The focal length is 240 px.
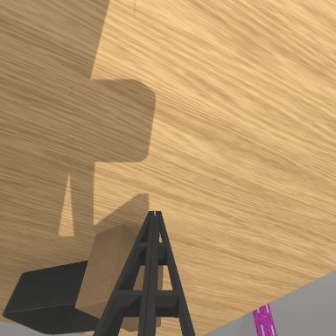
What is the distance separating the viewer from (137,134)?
0.142m

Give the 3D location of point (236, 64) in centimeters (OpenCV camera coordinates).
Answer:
(3.3, -4.9, 11.4)

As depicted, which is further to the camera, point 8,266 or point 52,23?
point 8,266

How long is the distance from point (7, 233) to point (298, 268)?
0.906 feet

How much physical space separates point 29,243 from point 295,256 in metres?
0.247

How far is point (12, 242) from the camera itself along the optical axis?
22.4cm

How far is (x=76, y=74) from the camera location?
12.0 centimetres

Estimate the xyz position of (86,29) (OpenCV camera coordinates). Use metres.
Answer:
(-0.036, -0.061, 0.107)

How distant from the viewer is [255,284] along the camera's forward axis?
10.51 inches

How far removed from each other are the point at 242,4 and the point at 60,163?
0.434 feet

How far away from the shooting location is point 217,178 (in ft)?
0.535

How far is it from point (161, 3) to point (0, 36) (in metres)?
0.073

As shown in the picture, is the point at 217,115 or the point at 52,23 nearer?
the point at 52,23

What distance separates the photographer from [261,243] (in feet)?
0.702

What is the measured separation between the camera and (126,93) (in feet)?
0.412

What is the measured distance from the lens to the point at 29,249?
232 millimetres

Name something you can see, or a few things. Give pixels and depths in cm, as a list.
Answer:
- box (108, 273): 17.1 cm
- tray (51, 294): 22.9 cm
